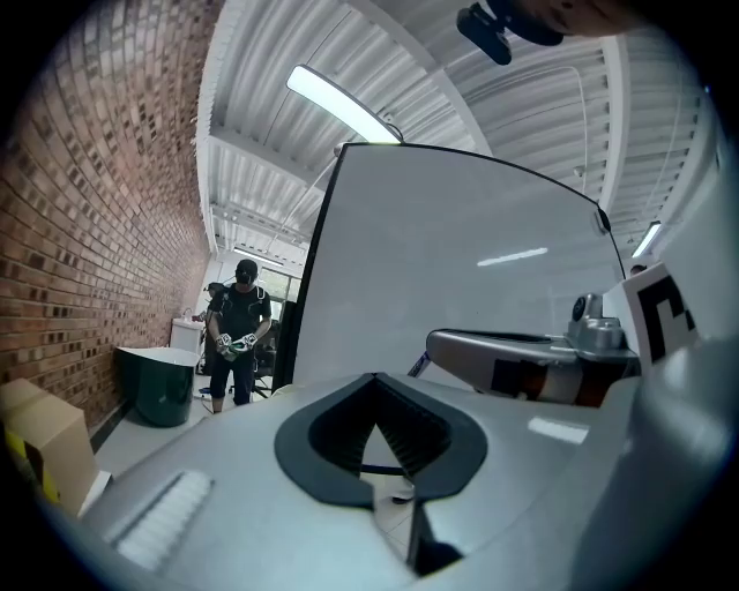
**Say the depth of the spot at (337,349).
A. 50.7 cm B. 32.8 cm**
B

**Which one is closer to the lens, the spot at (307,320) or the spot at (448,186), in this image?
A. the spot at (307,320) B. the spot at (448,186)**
A

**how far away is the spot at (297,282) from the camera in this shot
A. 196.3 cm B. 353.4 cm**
B

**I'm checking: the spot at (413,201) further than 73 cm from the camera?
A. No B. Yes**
A

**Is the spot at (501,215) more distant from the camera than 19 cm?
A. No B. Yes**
B

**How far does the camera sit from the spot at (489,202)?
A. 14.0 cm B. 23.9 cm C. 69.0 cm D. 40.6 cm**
D

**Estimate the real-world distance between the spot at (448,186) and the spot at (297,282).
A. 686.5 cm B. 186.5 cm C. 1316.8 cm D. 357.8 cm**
D

